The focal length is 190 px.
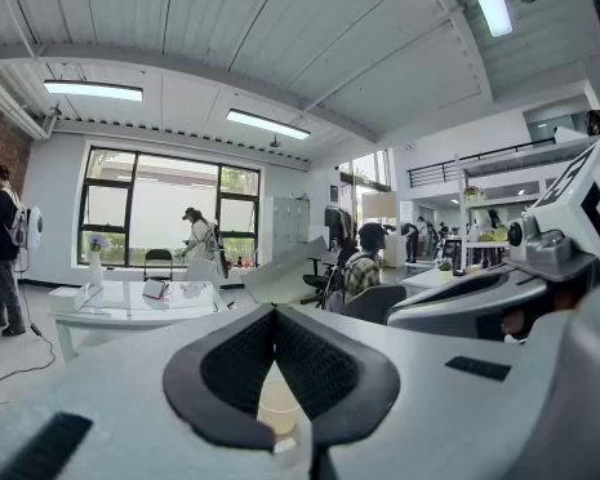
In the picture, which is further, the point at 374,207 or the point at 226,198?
the point at 374,207

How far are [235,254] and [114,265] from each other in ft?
7.929

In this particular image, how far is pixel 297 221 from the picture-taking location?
13.449 ft

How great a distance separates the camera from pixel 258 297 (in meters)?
3.115

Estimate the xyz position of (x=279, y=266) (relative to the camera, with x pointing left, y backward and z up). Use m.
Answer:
(0.378, -3.655, -0.498)

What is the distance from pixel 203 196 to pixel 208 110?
5.962ft

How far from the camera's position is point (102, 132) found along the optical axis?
1980mm

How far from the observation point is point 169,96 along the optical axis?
70.13 inches

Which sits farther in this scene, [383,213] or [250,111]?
[383,213]

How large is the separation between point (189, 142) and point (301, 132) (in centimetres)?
215.8

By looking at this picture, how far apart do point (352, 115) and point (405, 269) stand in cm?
381.8

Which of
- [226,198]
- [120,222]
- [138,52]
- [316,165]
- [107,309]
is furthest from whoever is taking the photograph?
[316,165]

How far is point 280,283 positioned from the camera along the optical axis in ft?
11.277

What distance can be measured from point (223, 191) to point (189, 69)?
268.6 cm

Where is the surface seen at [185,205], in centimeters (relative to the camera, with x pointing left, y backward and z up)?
(225.0, -339.7, 63.0)

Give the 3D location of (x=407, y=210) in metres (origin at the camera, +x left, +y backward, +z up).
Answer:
(-3.437, -5.952, 0.842)

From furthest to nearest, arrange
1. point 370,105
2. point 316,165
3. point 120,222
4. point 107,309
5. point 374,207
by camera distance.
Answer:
1. point 374,207
2. point 316,165
3. point 120,222
4. point 370,105
5. point 107,309

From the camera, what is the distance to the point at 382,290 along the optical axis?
4.081 ft

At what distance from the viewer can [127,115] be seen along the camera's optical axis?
77.30 inches

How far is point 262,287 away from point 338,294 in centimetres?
208.3

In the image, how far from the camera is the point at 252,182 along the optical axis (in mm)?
4233

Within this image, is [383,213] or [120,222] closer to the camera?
[120,222]

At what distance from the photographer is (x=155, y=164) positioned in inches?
116.65
